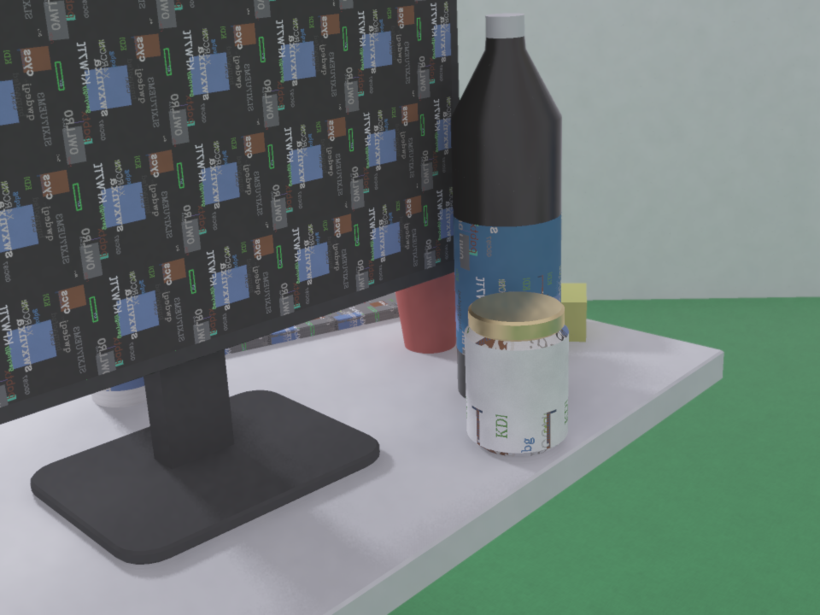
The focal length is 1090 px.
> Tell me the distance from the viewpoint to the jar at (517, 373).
78.8 cm
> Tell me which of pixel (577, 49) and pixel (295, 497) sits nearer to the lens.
Pixel (295, 497)
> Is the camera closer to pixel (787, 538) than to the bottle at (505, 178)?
No
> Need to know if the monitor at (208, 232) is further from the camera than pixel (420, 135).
No
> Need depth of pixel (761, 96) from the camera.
357.8 cm
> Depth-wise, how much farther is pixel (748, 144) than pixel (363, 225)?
277.2 cm
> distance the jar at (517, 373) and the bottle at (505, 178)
15.4 cm
